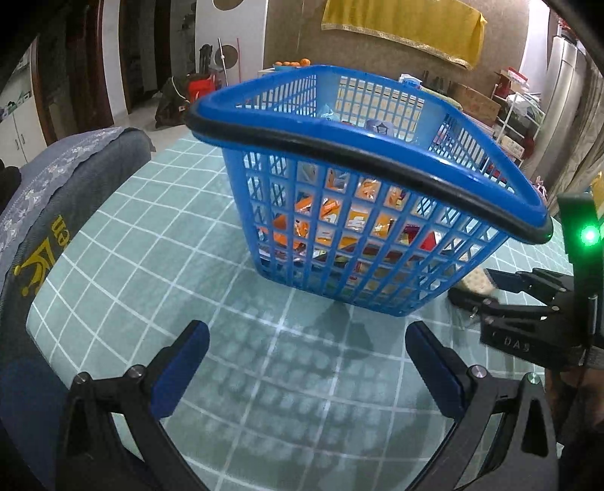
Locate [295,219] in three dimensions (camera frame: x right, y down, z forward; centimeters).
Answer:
(-0.5, -1.6, 10.9)

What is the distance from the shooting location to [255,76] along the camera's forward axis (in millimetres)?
1473

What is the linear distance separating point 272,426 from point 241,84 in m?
0.200

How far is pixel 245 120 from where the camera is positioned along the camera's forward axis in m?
0.063

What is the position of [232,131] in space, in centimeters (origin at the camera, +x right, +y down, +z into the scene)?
(-2.2, -3.6, 6.1)

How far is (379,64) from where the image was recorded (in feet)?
4.019

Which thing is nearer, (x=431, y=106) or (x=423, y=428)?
(x=423, y=428)

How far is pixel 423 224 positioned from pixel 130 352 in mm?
196

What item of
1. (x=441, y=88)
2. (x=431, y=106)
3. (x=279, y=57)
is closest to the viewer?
(x=431, y=106)

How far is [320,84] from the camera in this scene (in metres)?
0.226

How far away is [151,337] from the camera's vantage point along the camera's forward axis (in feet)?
0.435

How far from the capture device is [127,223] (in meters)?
0.194

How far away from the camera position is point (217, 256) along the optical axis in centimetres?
18.3

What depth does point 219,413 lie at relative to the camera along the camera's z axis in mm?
111

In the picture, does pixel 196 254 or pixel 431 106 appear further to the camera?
pixel 431 106

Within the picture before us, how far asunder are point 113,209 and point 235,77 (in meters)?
1.934

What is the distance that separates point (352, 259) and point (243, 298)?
0.088m

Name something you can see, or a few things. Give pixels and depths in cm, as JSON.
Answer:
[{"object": "blue plastic basket", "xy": [339, 126], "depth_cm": 6.0}, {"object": "teal checked tablecloth", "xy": [158, 241], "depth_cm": 18.4}, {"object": "cracker pack", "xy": [476, 280], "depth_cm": 17.8}]
